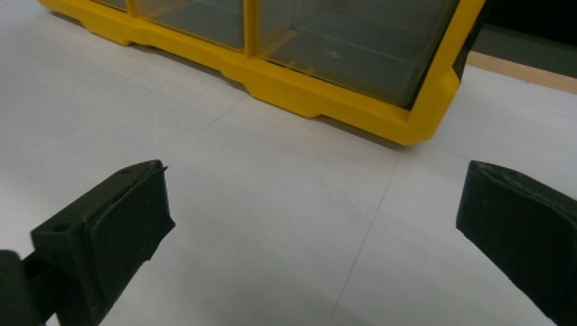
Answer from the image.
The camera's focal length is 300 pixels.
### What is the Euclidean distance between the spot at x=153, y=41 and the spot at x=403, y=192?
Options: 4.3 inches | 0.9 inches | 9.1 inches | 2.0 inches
9.1 inches

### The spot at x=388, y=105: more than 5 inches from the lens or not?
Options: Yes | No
Yes

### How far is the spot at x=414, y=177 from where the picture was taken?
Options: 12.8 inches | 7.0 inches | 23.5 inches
7.0 inches

